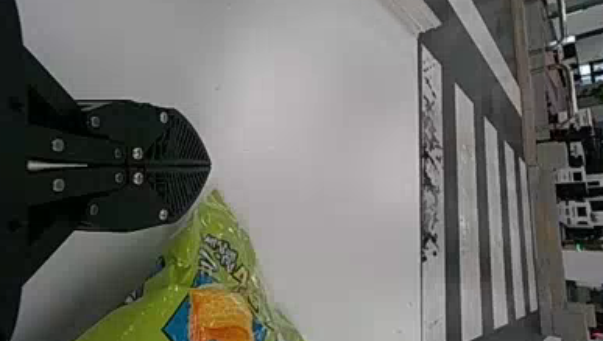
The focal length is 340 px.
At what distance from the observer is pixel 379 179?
0.442 meters

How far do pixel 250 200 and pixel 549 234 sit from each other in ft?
23.773

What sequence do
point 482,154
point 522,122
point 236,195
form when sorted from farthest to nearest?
point 522,122
point 482,154
point 236,195

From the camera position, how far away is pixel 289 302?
311 millimetres

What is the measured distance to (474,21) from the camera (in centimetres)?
390.5

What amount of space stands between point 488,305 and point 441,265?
1.206m

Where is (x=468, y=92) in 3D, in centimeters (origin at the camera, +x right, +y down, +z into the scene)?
(170.9, -80.0, 339.4)

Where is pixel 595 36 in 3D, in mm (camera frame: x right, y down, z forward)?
(10207, -4653, 11269)

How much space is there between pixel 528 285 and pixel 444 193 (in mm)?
3203

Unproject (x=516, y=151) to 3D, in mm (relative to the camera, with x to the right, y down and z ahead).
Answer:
(3238, -283, 4974)

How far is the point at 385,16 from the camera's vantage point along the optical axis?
0.508 metres

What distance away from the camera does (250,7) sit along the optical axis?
31.5 cm

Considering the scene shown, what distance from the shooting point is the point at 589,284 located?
659.2 centimetres

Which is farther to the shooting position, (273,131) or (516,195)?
(516,195)

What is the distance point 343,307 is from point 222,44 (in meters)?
0.289

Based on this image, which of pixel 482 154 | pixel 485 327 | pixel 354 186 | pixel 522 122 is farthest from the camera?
pixel 522 122

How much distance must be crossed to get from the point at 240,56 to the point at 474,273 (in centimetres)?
328.2

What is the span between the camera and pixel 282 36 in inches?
13.32

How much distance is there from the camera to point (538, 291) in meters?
5.104

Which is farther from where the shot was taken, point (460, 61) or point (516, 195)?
point (516, 195)

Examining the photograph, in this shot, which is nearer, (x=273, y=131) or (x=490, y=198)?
(x=273, y=131)

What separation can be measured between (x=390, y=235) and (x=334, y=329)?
151 mm

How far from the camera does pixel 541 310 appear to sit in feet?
16.782
